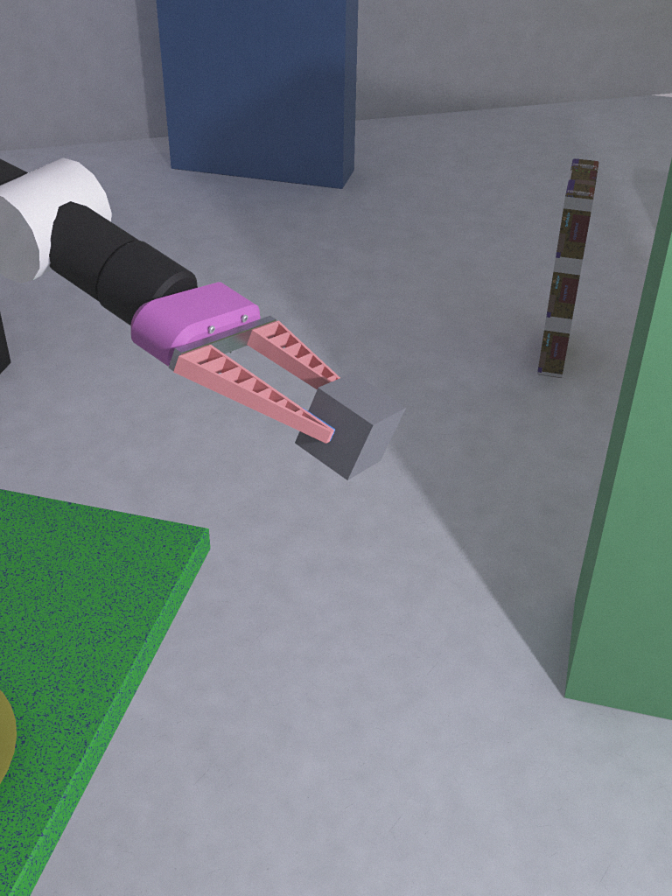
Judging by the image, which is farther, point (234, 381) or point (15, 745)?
point (15, 745)

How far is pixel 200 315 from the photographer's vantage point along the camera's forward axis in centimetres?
60.3

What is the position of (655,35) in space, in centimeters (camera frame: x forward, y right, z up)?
(444.9, 137.8, 177.8)

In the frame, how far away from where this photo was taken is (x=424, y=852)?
169.4cm

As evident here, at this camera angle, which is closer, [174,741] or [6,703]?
[6,703]

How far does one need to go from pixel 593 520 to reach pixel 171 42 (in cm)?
249.1

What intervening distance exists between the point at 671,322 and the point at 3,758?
41.88 inches

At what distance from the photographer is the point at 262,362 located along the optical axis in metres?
2.849

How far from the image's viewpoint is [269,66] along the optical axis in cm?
356.2

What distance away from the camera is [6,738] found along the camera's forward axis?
763 millimetres

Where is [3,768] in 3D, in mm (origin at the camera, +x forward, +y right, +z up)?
(742, -239, -231)

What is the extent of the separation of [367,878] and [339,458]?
1278 mm

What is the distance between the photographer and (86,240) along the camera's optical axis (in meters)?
0.629

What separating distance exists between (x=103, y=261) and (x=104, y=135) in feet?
12.196

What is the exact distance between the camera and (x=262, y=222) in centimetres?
354.2

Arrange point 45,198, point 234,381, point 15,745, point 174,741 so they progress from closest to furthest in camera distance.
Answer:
point 234,381, point 45,198, point 15,745, point 174,741

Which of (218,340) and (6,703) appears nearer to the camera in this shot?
(218,340)

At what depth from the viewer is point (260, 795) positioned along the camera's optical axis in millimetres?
1774

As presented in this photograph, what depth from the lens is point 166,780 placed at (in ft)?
5.893

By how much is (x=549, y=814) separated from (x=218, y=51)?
281.1cm

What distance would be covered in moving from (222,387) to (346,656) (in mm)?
1514

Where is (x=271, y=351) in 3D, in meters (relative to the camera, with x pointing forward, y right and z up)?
(0.632, -0.039, 0.059)

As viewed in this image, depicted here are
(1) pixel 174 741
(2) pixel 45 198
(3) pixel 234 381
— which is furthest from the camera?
(1) pixel 174 741
